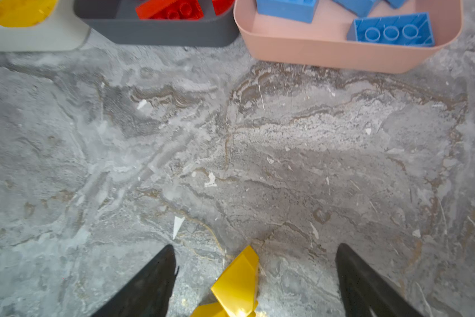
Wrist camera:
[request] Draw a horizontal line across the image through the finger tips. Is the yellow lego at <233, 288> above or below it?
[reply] The yellow lego at <233, 288> appears below the finger tips in the image.
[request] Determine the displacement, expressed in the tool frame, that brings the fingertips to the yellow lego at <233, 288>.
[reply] Using the gripper's own axes, the move from the fingertips to the yellow lego at <233, 288> is 13 mm to the left, 52 mm down and 13 mm forward.
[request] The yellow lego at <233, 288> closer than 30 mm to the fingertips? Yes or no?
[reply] No
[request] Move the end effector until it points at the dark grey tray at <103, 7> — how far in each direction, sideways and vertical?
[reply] Slide 185 mm to the left and 129 mm up.
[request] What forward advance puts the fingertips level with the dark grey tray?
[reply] Approximately 222 mm.
